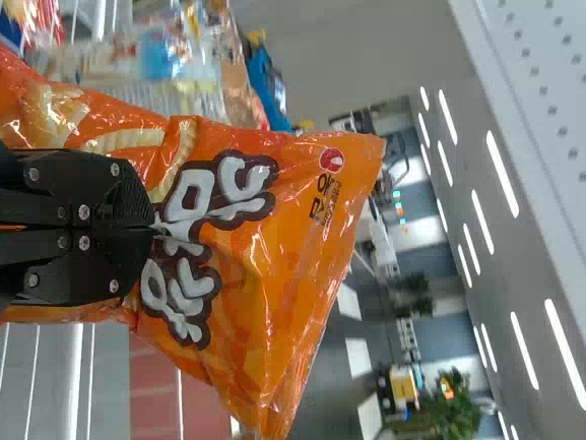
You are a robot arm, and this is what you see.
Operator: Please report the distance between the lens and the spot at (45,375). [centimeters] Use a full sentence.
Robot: The distance between the lens and the spot at (45,375) is 29.3 centimeters.
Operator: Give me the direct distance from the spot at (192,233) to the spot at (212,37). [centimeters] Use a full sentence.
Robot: The segment joining the spot at (192,233) and the spot at (212,37) has a length of 20.8 centimeters.
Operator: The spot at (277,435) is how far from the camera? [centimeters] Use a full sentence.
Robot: Along the camera's viewing axis, the spot at (277,435) is 14.8 centimeters out.
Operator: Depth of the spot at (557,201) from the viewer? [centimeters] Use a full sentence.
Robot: The spot at (557,201) appears at a camera distance of 23.4 centimeters.
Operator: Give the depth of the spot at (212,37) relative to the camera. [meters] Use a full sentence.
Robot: The spot at (212,37) lies at roughly 0.296 meters from the camera.
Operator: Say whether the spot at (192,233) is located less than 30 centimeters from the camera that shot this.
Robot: yep
